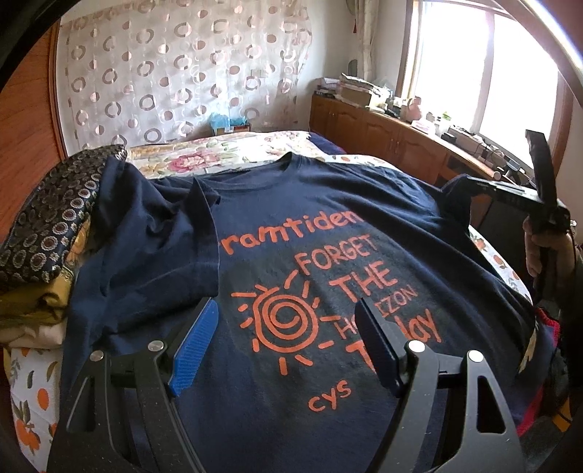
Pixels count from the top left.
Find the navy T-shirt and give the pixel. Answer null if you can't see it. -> (292, 225)
